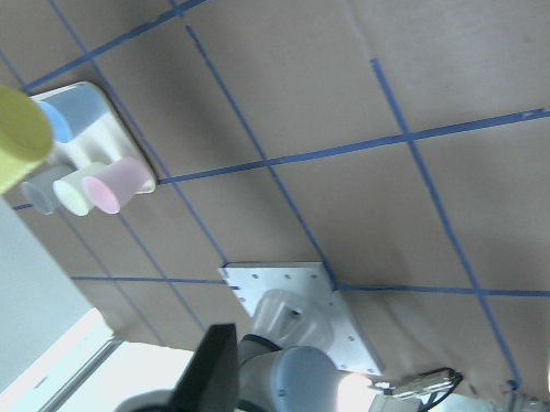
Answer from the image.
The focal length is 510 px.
Query: Would the pink cup at [111, 186] make it through a 4.1 inches-wide passage?
a: No
b: Yes
Result: b
